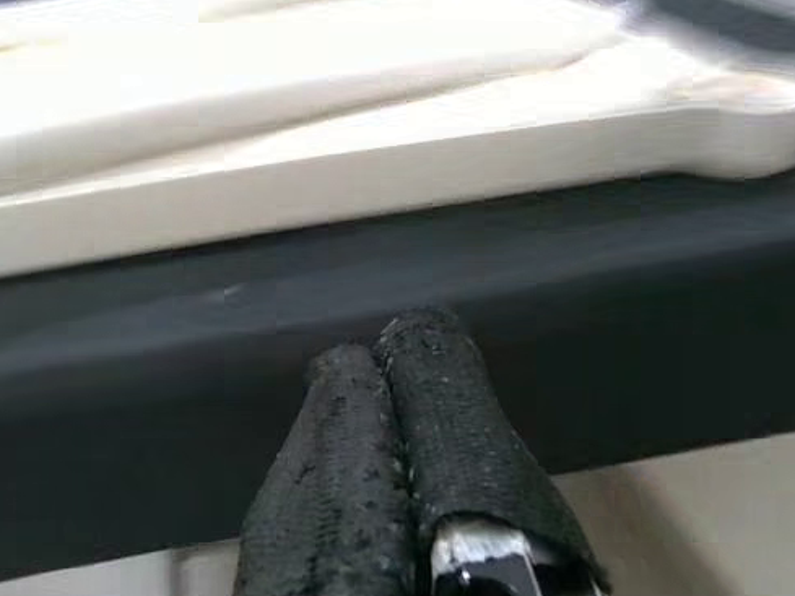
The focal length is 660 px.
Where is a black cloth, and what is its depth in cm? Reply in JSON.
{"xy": [325, 559], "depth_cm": 5.7}
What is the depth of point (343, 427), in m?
0.070
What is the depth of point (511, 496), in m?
0.060
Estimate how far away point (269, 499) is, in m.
0.065
